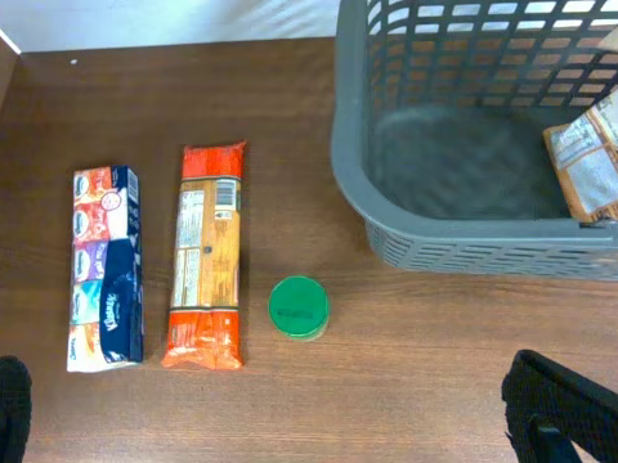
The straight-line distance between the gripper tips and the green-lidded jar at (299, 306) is 0.36m.
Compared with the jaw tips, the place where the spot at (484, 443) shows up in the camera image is lower.
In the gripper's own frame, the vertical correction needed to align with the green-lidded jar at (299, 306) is 0.20m down.
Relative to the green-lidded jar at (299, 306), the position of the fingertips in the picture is lower.
